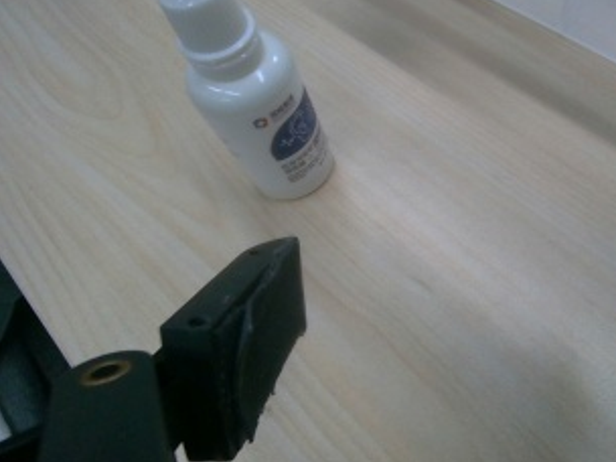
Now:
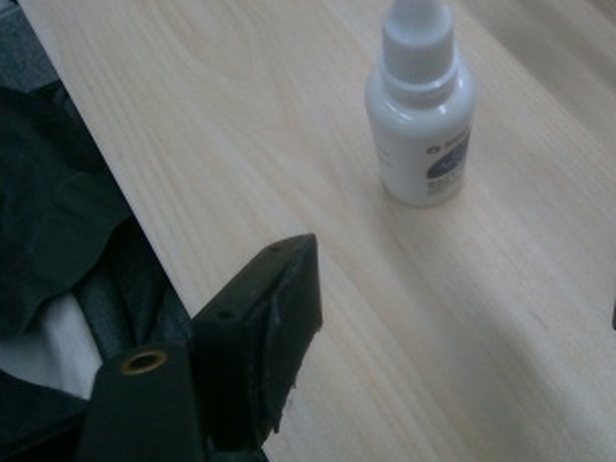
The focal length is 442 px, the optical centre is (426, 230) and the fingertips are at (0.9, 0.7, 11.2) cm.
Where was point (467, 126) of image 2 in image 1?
[292, 94]
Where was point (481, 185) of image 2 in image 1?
[351, 168]
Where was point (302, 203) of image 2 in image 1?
[177, 219]
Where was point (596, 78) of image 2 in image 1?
[454, 54]
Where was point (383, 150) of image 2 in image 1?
[224, 139]
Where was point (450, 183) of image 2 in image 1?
[309, 165]
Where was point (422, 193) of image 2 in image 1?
[284, 181]
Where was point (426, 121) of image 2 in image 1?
[247, 93]
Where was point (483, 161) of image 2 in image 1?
[352, 145]
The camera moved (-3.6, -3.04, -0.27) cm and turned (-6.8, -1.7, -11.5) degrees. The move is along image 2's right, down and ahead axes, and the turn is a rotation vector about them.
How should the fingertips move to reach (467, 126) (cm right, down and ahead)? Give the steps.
Same point in image 1: (292, 94)
Lens distortion: small
Without the rotation = (292, 94) rotated by (6.8, 1.7, 11.5) degrees = (336, 12)
Disparity in x = 336 - 467 = -131 px
Pixels from centre = 336 - 426 = -90 px
Depth = (focal length * move right - pixels from centre * move ahead) / disparity = (442 * (-3.6) - (-90) * (-0.27)) / (-131) = (-1591.2 - 24.3) / (-131) = -1615.5 / (-131) = 12.3 cm
Right of the camera = (x - centre x) * depth / focal length = (467 - 426) * 12.3 / 442 = 1.1 cm
Down from the camera = (y - centre y) * depth / focal length = (126 - 230) * 12.3 / 442 = -2.9 cm
From the fingertips = (right, down, depth) - fingertips = (1.1, -2.9, 12.3) - (0.9, 0.7, 11.2) = (0.2, -3.6, 1.1) cm
Between the fingers? no
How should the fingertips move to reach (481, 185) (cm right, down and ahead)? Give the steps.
Same point in image 1: (351, 168)
Lens distortion: small
Without the rotation = (351, 168) rotated by (6.8, 1.7, 11.5) degrees = (382, 101)
Disparity in x = 382 - 481 = -99 px
Pixels from centre = 382 - 426 = -44 px
Depth = (focal length * move right - pixels from centre * move ahead) / disparity = (442 * (-3.6) - (-44) * (-0.27)) / (-99) = (-1591.2 - 11.88) / (-99) = -1603.08 / (-99) = 16.2 cm
Right of the camera = (x - centre x) * depth / focal length = (481 - 426) * 16.2 / 442 = 2.0 cm
Down from the camera = (y - centre y) * depth / focal length = (185 - 230) * 16.2 / 442 = -1.6 cm
From the fingertips = (right, down, depth) - fingertips = (2.0, -1.6, 16.2) - (0.9, 0.7, 11.2) = (1.1, -2.3, 5.0) cm
Between the fingers? no
